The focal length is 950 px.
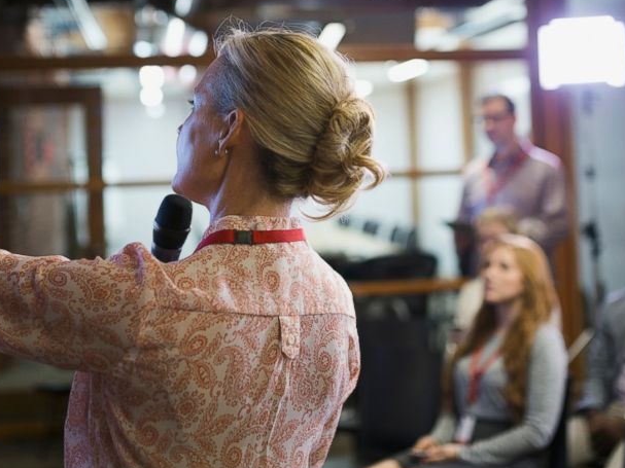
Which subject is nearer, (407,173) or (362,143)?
(362,143)

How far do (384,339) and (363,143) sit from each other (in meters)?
2.76

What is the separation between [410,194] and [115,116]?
172cm

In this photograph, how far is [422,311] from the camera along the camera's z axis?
215 inches

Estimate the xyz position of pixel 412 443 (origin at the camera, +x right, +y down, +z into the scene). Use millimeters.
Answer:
(350, 740, 3398)

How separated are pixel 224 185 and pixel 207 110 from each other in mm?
101

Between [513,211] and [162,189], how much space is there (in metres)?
1.85

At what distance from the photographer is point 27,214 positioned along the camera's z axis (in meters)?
5.01

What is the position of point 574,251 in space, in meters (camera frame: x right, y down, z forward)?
(1.51, 0.10, 5.64)

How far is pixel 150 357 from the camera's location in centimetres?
110

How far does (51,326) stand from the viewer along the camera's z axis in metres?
1.09

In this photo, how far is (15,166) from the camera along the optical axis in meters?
4.99

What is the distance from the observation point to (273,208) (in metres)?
1.25

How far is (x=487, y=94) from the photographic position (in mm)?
4648

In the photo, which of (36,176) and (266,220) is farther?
(36,176)

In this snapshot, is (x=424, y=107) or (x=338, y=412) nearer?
(x=338, y=412)

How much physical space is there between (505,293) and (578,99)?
3338 mm

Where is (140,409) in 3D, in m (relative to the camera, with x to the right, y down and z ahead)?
(-0.21, 0.21, 1.14)

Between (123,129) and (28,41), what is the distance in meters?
1.50

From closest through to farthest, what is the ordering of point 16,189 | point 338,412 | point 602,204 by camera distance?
point 338,412
point 16,189
point 602,204

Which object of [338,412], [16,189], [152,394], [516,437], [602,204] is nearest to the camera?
[152,394]

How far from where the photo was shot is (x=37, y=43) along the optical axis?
6.43m

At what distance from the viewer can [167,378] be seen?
111cm
